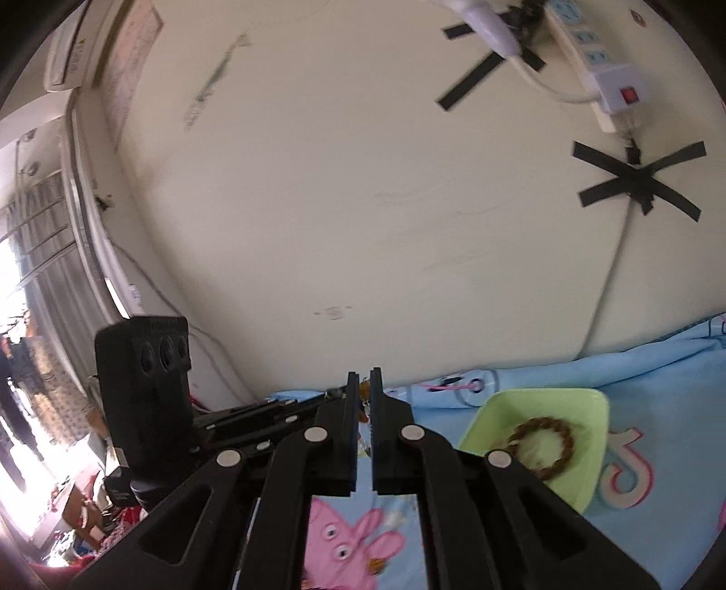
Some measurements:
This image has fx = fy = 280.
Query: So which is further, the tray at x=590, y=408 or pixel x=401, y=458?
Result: The tray at x=590, y=408.
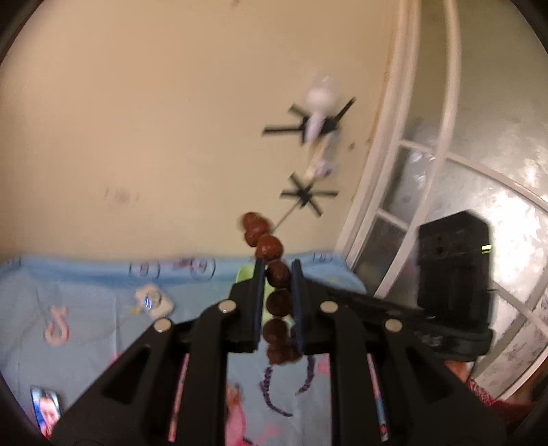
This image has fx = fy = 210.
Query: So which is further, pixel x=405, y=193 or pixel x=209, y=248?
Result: Pixel x=405, y=193.
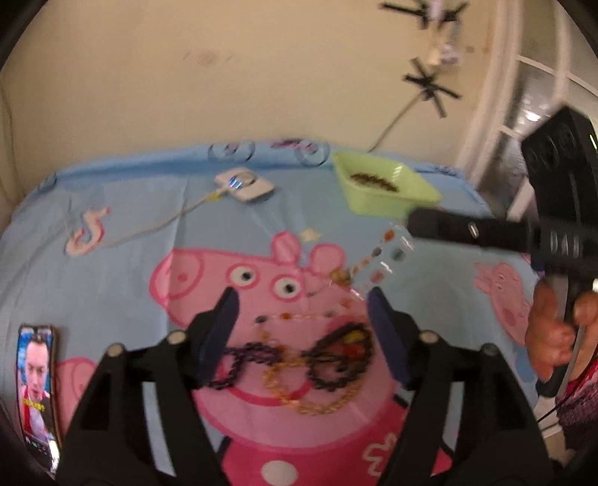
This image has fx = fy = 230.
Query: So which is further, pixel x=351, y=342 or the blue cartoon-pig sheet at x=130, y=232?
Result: The blue cartoon-pig sheet at x=130, y=232.
